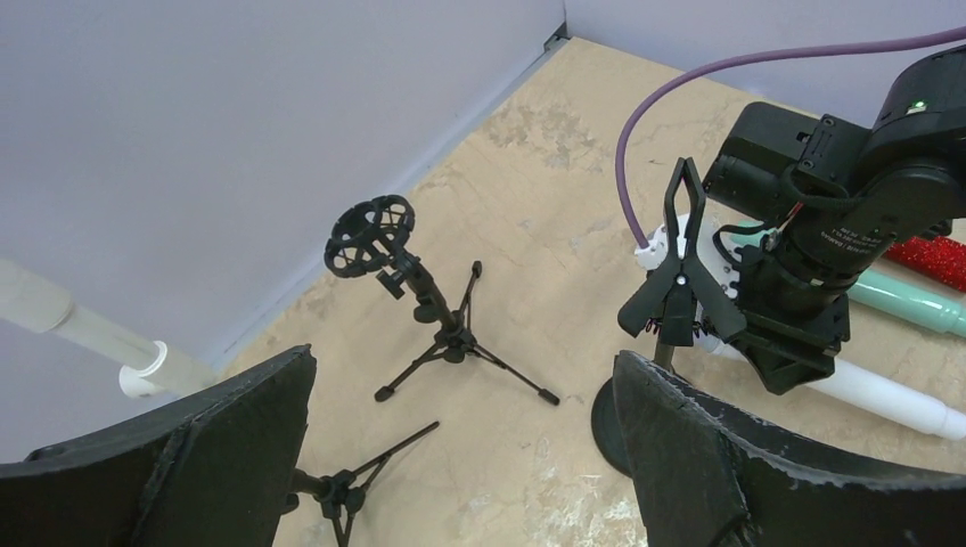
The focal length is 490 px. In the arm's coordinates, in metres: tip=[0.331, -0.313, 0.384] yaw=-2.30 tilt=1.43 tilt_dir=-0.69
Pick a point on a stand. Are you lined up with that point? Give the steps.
Stand: at (333, 492)
Going straight down, the gripper lands at: (576, 519)
Offset right in the picture ≈ -0.204 m
Offset up in the picture ≈ 0.017 m
Picture right, in the arm's axes = (cos(yaw), sin(yaw)) = (cos(-2.30), sin(-2.30)) = (-0.666, -0.746)
Picture up, in the arm's axes = (-sin(yaw), cos(yaw)) = (0.746, -0.666)
Move = offset right * picture right + offset up * picture up = -0.204 * (-0.666, -0.746) + 0.017 * (0.746, -0.666) = (0.149, 0.141) m
Goal = tip + move = (0.331, -0.313) + (0.149, 0.141) = (0.480, -0.172) m
Length of the move = sqrt(0.149^2 + 0.141^2) = 0.205 m
Lined up (within 0.02 m)? 0.205 >= 0.02, so no
